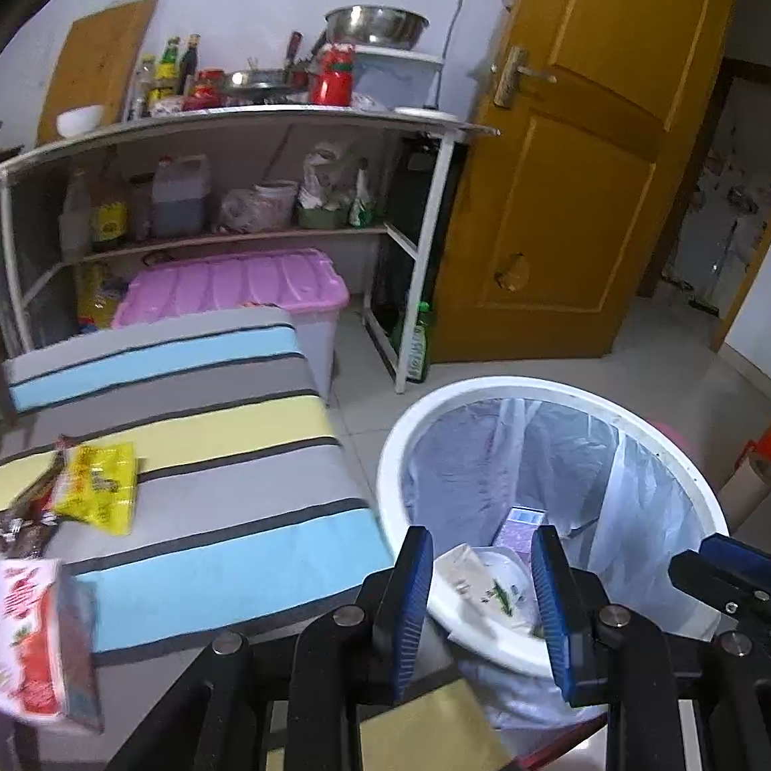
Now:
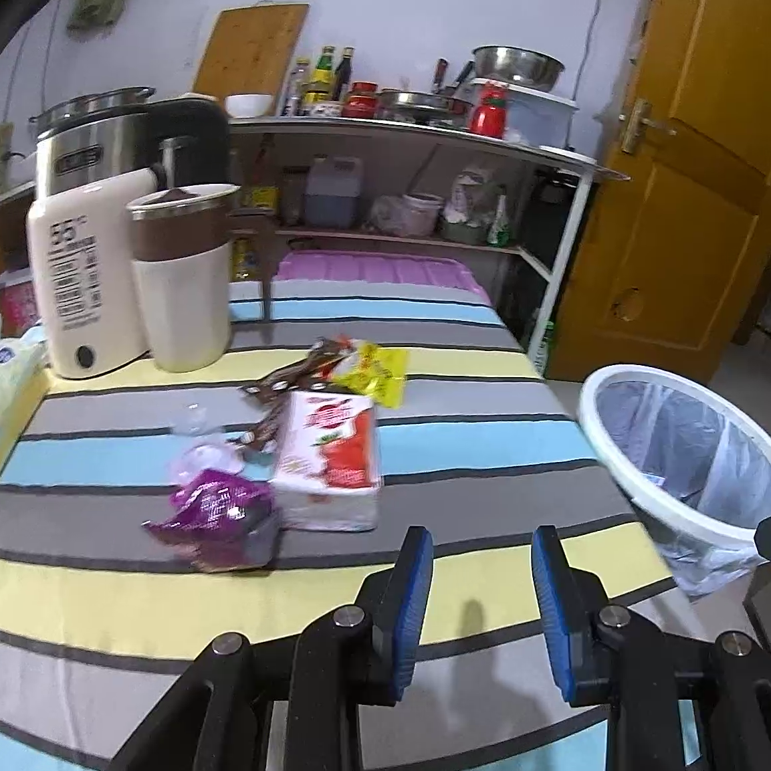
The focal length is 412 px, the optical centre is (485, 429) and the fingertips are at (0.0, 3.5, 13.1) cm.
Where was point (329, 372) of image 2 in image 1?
[49, 502]
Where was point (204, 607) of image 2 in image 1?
out of view
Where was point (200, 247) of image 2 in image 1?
out of view
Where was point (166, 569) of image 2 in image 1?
out of view
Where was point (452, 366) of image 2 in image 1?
[201, 442]
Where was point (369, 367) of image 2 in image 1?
[84, 488]
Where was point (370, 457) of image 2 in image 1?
[56, 660]
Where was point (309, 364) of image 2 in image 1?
[38, 488]
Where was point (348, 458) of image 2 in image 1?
[39, 664]
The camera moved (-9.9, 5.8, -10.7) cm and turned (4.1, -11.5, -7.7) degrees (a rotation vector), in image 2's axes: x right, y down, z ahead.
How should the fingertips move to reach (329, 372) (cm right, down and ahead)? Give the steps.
Same point in image 1: (49, 502)
Lens distortion: too large to triangulate
Depth by eye ≈ 26.8 cm
Right of the camera ≈ -10.7 cm
Down from the camera ≈ -3.9 cm
Offset = (right, down, depth) - fingertips = (-10.7, -3.9, 26.8) - (0.0, 3.5, 13.1) = (-10.7, -7.4, 13.7) cm
Between the fingers? no
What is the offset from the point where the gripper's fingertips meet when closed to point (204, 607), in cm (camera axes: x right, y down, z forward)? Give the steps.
Same point in image 1: out of view, so can't triangulate
Depth by eye ≈ 14.1 cm
Right of the camera ≈ -12.6 cm
Down from the camera ≈ 8.0 cm
Offset = (right, down, depth) - fingertips = (-12.6, 8.0, 14.1) - (0.0, 3.5, 13.1) = (-12.6, 4.5, 1.0) cm
Between the fingers? no
